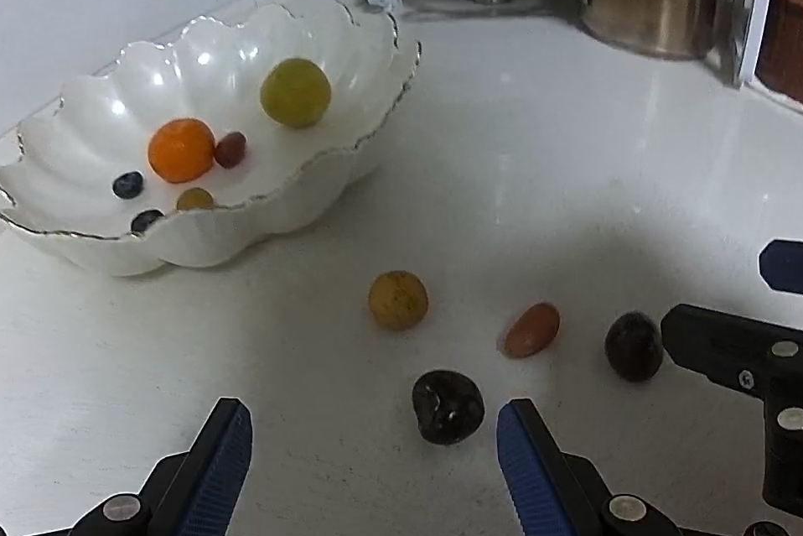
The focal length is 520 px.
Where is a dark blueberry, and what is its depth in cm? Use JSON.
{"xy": [447, 401], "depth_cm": 18.5}
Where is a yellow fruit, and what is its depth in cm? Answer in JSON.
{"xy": [293, 94], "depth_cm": 32.6}
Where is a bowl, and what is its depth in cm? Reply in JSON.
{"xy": [88, 139], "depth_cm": 34.3}
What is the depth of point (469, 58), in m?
0.427
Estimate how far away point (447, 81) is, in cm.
39.9
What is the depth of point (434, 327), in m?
0.236
